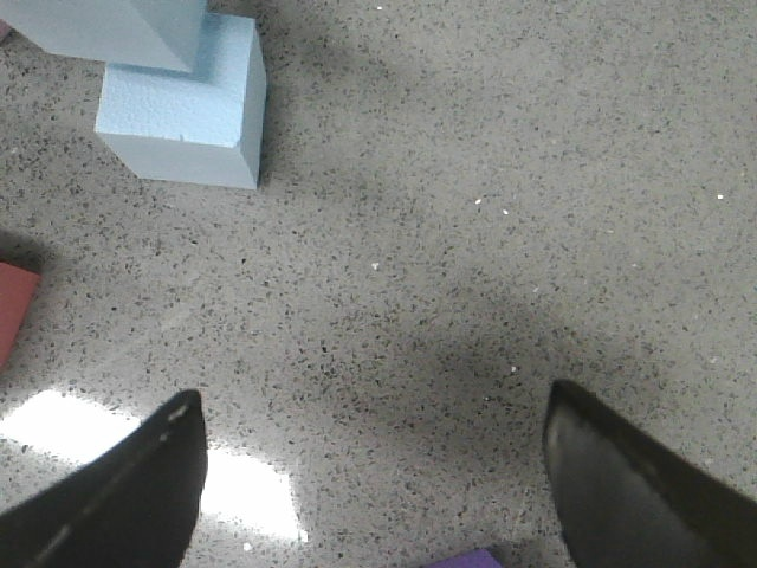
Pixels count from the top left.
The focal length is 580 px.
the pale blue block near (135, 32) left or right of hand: Left
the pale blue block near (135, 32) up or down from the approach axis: Up
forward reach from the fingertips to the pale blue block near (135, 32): 10 cm
